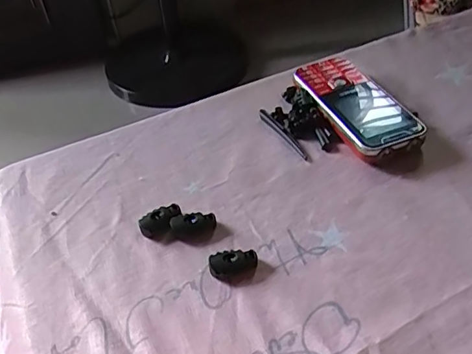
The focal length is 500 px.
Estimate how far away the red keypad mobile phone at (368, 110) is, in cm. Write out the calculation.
Edges: (314, 62), (401, 149)
Real size parallel to the image plane: about 9.8 cm
Size in pixels = sqrt((401 - 314)^2 + (149 - 62)^2) = 123 px
Depth = focal length * real size / size in pixels = 500 * 9.8 / 123 = 39.8 cm
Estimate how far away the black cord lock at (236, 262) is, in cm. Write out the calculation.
Edges: (209, 268), (257, 255)
Real size parallel to the image plane: about 3.0 cm
Size in pixels = sqrt((257 - 209)^2 + (268 - 255)^2) = 50 px
Depth = focal length * real size / size in pixels = 500 * 3.0 / 50 = 30.0 cm
